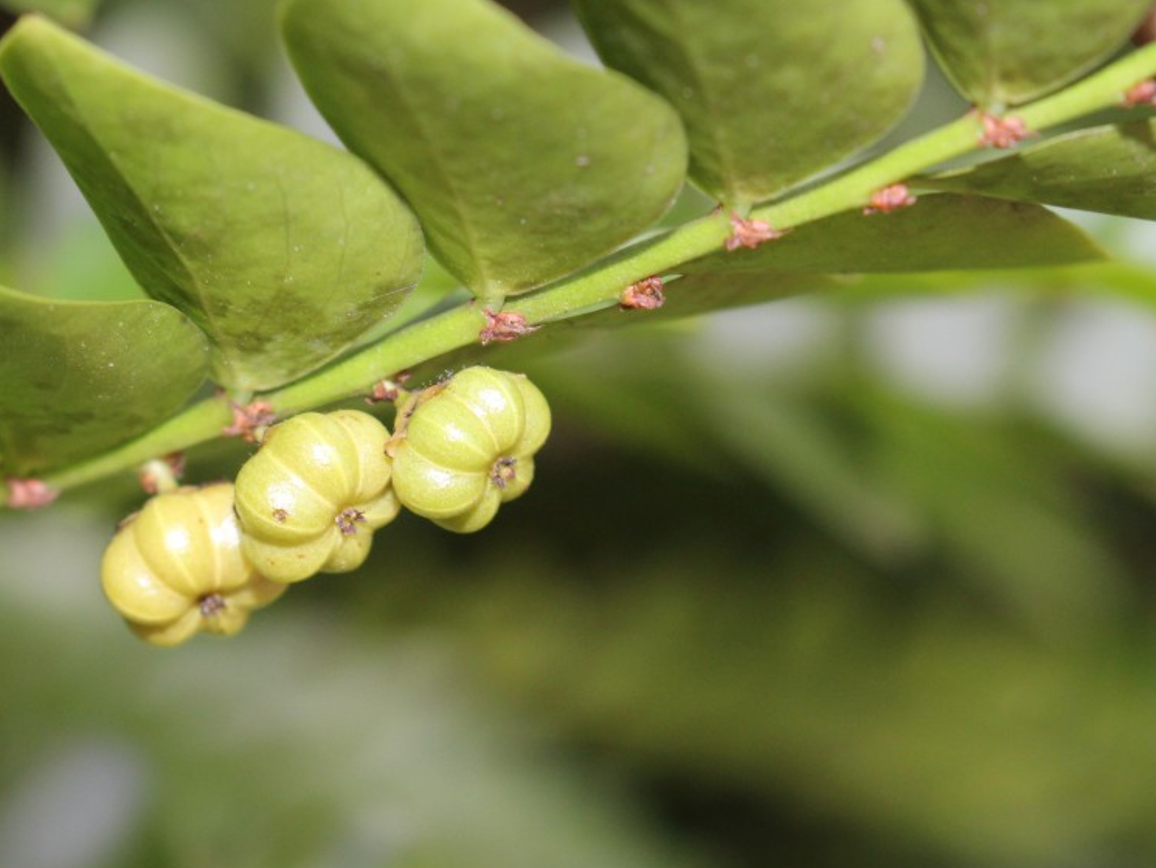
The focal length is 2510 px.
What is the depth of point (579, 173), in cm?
11.5
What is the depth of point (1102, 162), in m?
0.115
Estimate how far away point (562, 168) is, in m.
0.115
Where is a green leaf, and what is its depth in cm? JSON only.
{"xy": [222, 208], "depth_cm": 11.5}
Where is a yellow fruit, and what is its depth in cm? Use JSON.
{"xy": [183, 567], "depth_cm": 12.4}
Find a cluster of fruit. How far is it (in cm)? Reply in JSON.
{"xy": [323, 503], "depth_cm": 11.9}
